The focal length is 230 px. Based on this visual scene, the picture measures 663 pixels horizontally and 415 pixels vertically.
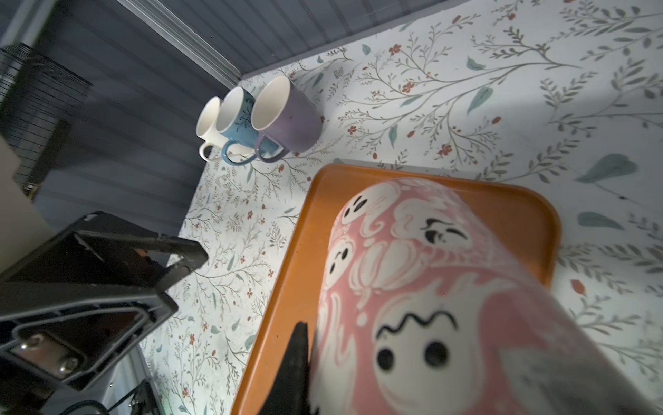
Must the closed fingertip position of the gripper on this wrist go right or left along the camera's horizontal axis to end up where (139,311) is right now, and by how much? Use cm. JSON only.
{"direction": "left", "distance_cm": 8.7}

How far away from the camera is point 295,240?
0.344 meters

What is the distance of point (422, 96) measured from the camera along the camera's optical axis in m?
0.293

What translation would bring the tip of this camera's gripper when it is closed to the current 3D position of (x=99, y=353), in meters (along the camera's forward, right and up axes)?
(0.033, -0.120, -0.028)

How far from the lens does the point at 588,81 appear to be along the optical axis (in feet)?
0.651

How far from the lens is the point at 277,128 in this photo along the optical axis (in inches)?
13.54

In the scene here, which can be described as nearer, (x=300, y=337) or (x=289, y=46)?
(x=300, y=337)

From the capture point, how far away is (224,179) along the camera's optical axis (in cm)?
55.7

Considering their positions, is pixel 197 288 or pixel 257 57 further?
pixel 257 57

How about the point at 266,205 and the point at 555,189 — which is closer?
the point at 555,189

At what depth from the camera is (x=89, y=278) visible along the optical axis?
0.489 ft

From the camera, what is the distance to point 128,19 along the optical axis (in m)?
0.546

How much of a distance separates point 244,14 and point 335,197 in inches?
17.62

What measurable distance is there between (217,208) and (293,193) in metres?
0.242

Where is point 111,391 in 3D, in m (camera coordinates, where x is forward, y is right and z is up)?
(0.597, -0.535, -0.458)

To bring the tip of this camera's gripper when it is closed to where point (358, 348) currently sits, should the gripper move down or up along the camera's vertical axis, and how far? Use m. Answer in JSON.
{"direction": "up", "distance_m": 0.017}

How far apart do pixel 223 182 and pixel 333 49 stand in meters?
0.357

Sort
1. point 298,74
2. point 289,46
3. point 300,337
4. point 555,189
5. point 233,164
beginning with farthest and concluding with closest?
point 289,46, point 298,74, point 233,164, point 555,189, point 300,337

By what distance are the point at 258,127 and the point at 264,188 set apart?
4.75 inches

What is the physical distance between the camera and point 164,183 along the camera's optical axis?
65.4 centimetres

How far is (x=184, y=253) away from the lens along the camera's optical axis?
0.143 meters

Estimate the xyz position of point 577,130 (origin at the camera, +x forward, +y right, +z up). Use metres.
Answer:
(0.194, 0.216, 0.056)

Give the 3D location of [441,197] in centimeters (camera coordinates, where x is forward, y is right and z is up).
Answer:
(10.3, 5.4, 0.2)

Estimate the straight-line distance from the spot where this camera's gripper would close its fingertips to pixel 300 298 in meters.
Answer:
0.232

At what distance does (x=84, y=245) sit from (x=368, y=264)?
7.13 inches

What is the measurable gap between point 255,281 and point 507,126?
382 mm

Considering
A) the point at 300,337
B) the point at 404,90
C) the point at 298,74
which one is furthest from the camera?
the point at 298,74
